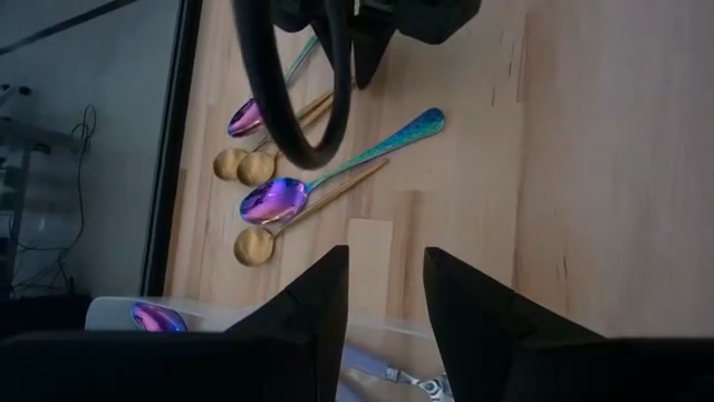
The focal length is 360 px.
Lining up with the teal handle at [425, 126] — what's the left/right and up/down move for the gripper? Right by 4cm, up by 1cm.
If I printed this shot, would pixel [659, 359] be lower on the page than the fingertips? Yes.
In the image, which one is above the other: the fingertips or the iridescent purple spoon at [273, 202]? The iridescent purple spoon at [273, 202].
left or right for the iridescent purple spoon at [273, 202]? Left.
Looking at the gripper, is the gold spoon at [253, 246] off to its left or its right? Left.
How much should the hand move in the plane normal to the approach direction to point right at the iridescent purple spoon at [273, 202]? Left by 9cm, down by 6cm.
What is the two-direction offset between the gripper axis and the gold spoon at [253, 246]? Left by 11cm, down by 10cm.
